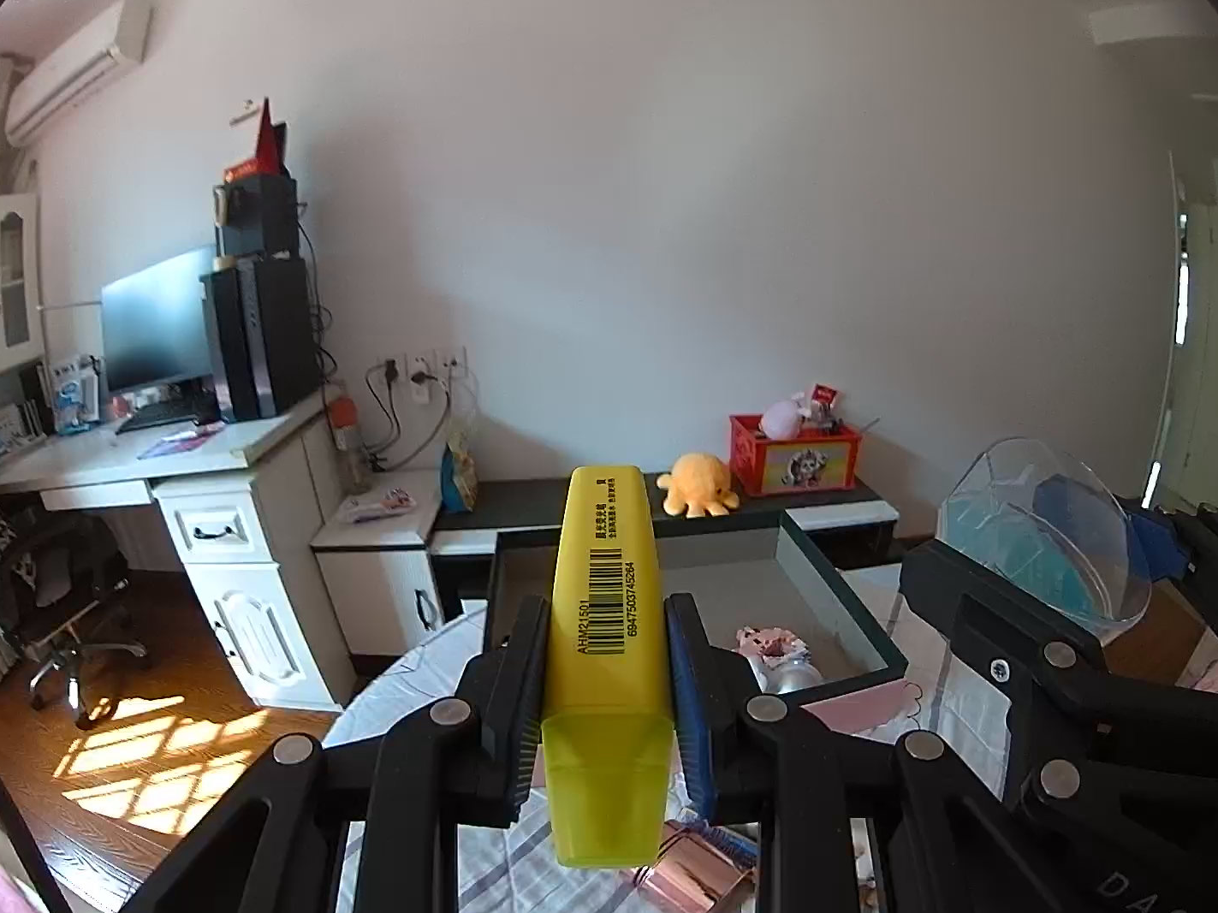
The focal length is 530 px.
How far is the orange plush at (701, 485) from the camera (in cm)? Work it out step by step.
Actual size ≈ 17.5 cm
Endpoints: (662, 497), (732, 477)
Size in the image = √((732 - 662)² + (497 - 477)²) = 73 px
Depth = focal length · actual size / size in the image = 530 · 17.5 / 73 = 127.1 cm
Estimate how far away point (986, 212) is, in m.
1.294
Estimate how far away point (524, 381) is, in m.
1.394
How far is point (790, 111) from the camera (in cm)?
117.2
